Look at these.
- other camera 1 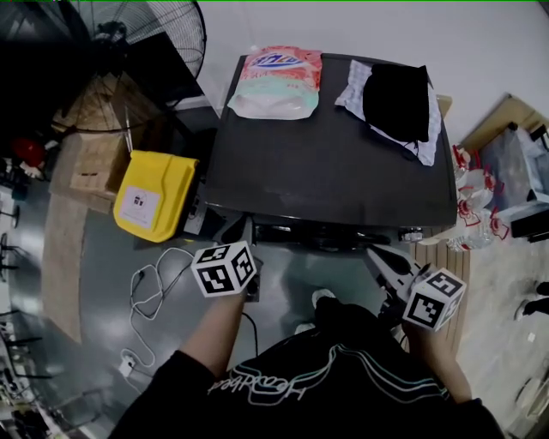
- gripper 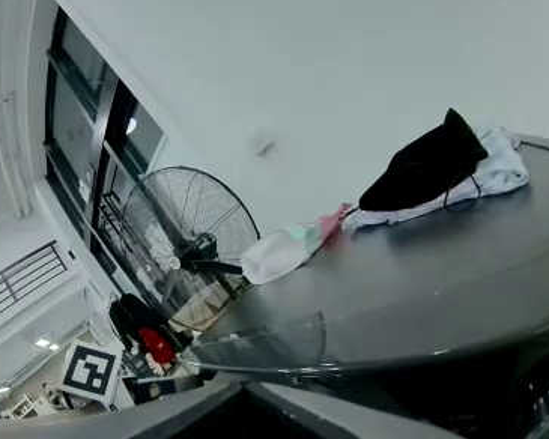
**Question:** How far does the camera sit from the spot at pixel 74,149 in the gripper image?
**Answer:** Approx. 2.682 metres

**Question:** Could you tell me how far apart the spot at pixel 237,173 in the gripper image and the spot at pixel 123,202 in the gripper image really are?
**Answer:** Approx. 2.087 metres

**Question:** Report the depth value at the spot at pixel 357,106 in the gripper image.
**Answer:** Approx. 0.751 metres

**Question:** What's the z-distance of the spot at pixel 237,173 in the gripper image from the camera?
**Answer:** Approx. 1.077 metres

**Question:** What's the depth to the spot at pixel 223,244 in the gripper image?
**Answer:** Approx. 0.983 metres

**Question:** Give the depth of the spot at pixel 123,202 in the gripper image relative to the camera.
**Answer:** Approx. 2.416 metres

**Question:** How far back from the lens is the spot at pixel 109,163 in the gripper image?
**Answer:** Approx. 2.137 metres

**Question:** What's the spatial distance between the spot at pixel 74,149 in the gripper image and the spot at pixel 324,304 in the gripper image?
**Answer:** Approx. 4.040 metres

